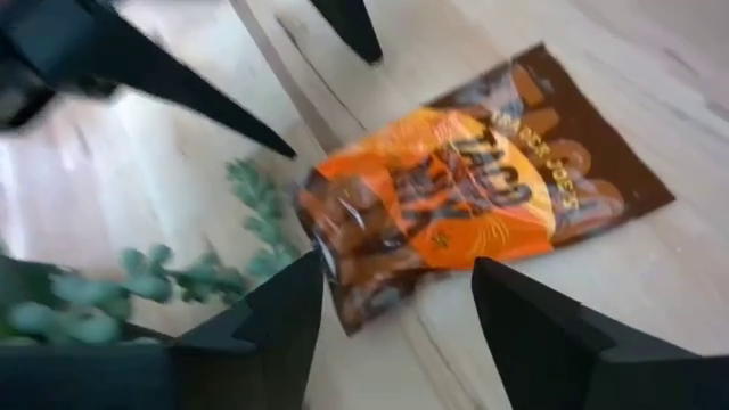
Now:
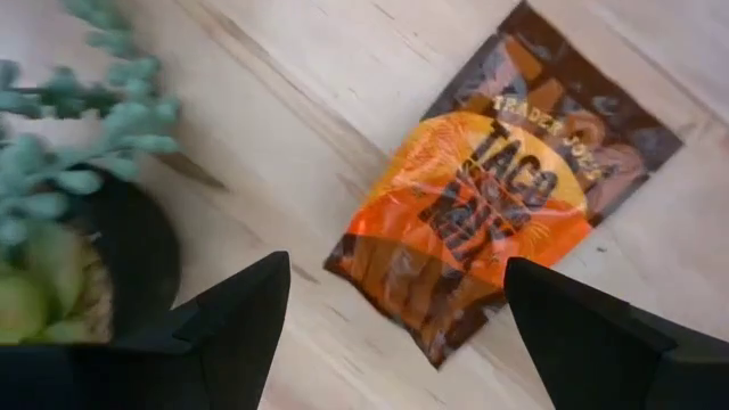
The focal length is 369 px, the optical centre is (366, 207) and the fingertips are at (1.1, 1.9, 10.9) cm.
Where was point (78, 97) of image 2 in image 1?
[212, 283]
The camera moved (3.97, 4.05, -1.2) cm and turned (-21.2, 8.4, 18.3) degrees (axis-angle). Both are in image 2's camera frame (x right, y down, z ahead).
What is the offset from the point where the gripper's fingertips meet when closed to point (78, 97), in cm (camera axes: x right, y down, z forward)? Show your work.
Match in image 1: (212, 283)
Lens distortion: small
Corrected for the turn = (212, 283) rotated by (21.2, -8.4, -18.3) degrees = (162, 203)
Disparity in y = 203 − 97 = 106 px
Pixels from centre = 203 − 207 = -4 px
Depth = (focal length × move down − pixels from centre × move ahead) / disparity = (369 × 4.05 − (-4) × (-1.2)) / 106 = (1494.45 − 4.8) / 106 = 1489.65 / 106 = 14.1 cm
Right of the camera ≈ -11.2 cm
Down from the camera ≈ -4.3 cm
Offset = (right, down, depth) − fingertips = (-11.2, -4.3, 14.1) − (1.1, 1.9, 10.9) = (-12.3, -6.2, 3.2) cm
Between the fingers? no
